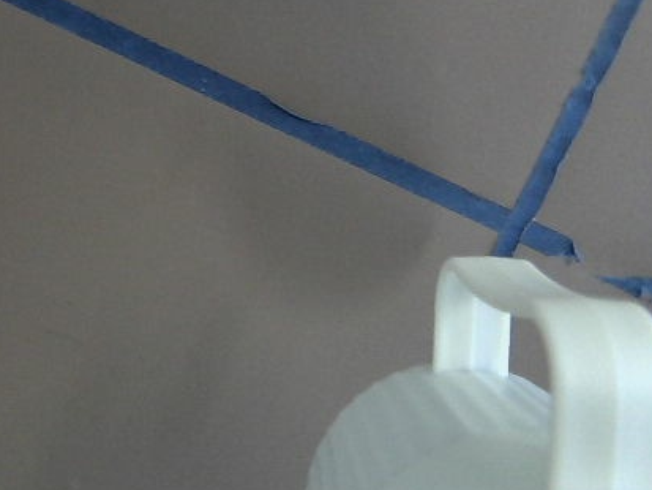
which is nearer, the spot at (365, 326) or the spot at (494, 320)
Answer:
the spot at (494, 320)
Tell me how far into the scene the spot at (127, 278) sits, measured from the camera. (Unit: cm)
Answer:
29.5 centimeters
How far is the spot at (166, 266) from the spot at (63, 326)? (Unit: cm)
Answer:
4.9 centimeters
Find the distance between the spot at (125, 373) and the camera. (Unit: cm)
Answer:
30.3 centimeters
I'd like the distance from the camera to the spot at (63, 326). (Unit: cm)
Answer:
29.6 centimeters
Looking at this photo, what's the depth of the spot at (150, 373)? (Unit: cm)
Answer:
30.4 centimeters
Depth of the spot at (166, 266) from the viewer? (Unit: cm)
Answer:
29.6 centimeters
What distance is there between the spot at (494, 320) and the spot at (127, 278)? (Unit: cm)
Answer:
14.5 centimeters
